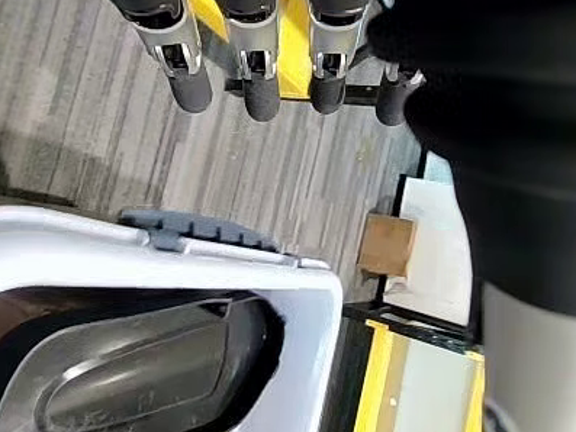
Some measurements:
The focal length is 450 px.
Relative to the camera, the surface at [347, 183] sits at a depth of 58.9in.
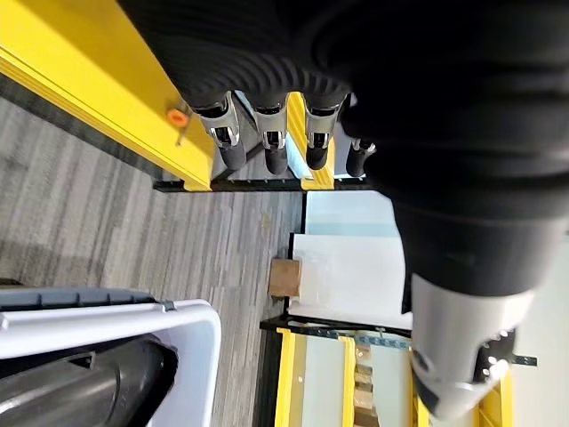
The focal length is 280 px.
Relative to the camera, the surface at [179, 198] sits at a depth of 36.3in.
